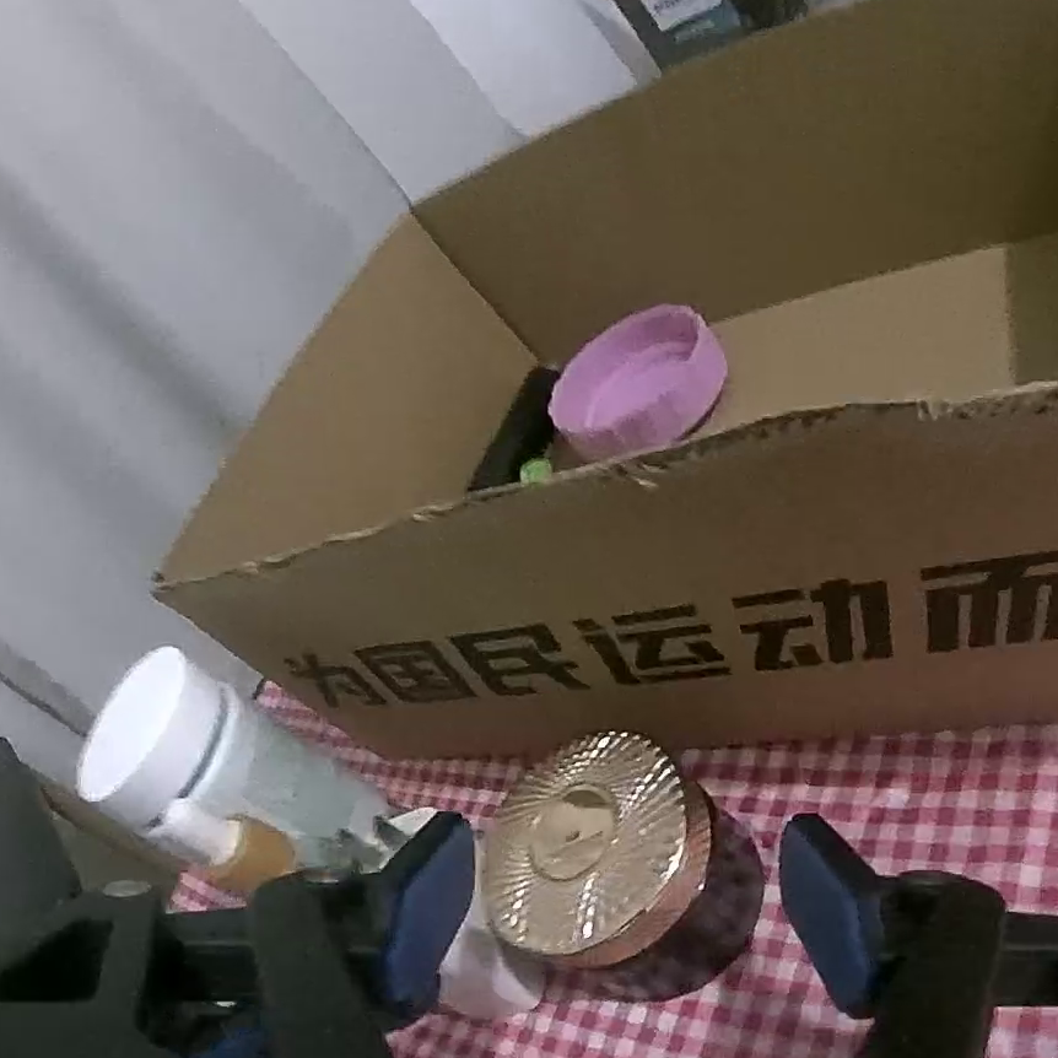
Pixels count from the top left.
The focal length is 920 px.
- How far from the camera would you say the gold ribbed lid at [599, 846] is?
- About 20.3 centimetres.
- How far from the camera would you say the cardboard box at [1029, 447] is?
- About 13.1 centimetres.
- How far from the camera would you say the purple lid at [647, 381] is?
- About 37.5 centimetres.
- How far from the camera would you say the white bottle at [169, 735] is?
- About 22.3 centimetres.
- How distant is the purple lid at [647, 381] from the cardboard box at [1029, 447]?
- About 26.0 centimetres.
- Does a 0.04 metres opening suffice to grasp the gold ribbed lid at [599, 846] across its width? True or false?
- False.
